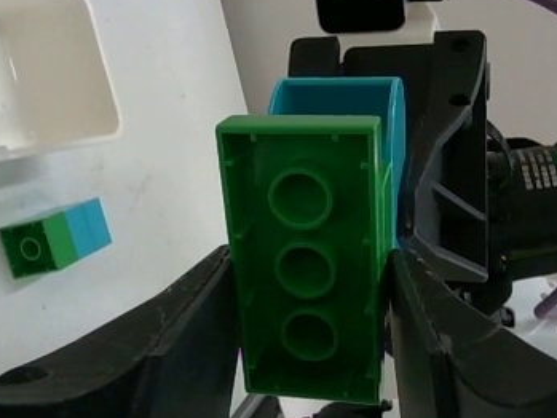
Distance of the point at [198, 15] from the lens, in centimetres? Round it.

72cm

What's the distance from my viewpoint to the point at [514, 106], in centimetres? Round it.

75cm

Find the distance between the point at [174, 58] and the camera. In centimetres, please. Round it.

64cm

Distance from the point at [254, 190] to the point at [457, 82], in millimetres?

129mm

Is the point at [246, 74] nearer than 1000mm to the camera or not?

Yes

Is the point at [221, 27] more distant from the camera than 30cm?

Yes

